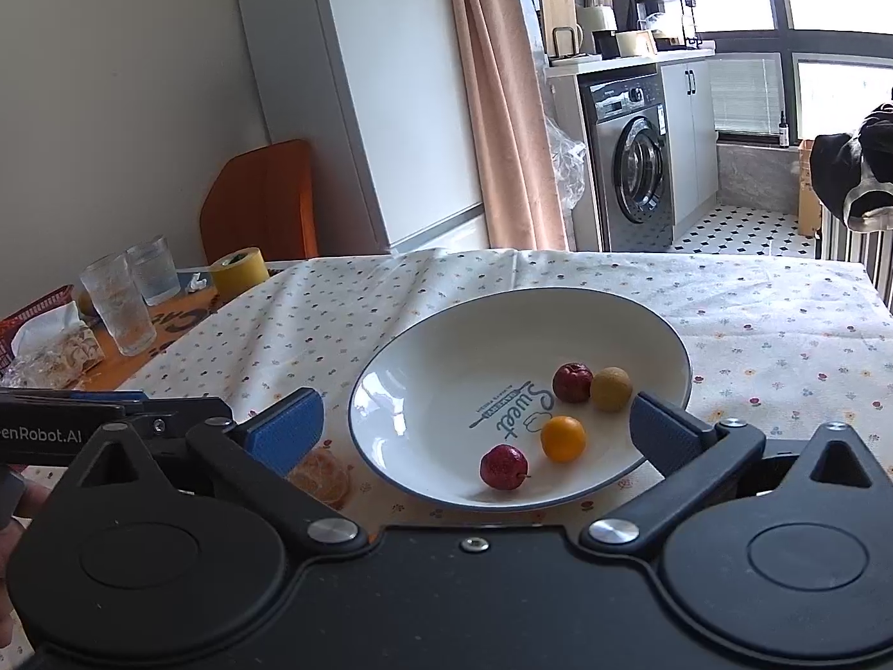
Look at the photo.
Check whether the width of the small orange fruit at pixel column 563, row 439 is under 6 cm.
yes
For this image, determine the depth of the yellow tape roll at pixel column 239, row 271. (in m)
~0.591 m
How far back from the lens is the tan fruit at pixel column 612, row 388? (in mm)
~271 mm
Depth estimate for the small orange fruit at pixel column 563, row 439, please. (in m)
~0.242 m
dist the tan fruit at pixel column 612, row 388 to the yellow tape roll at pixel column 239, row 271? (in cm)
~51.6 cm
